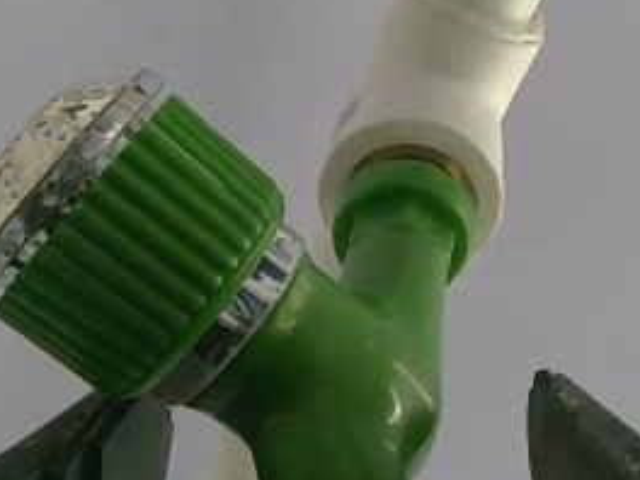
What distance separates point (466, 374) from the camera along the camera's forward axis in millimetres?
694

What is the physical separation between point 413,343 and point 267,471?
33 millimetres

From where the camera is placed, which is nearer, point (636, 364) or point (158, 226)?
point (158, 226)

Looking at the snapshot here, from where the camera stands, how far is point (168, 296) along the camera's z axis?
4.65 inches

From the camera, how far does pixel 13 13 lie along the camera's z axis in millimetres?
623

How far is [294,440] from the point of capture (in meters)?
0.125

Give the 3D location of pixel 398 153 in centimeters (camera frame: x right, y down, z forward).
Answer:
(1.6, -1.7, 18.8)

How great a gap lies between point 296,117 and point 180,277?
0.531 meters

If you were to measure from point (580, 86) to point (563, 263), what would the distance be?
0.126 meters

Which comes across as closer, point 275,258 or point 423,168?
point 275,258

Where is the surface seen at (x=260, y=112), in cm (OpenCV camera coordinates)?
(-3.9, -8.5, 64.1)

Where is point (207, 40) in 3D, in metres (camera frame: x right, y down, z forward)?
(-0.073, -0.130, 0.629)

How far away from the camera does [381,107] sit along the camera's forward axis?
194 mm

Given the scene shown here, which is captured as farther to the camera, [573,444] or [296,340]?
[296,340]

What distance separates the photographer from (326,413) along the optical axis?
126 millimetres

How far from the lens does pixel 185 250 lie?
0.389ft

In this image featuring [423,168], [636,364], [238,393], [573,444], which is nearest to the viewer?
[573,444]

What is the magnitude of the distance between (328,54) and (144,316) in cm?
53.0

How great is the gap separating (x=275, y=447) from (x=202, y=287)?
0.079 ft

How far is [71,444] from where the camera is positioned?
0.355 feet

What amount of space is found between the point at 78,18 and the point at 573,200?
1.158 feet

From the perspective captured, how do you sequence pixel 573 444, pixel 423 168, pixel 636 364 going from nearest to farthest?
pixel 573 444 < pixel 423 168 < pixel 636 364

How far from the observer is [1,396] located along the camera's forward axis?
69.5 cm
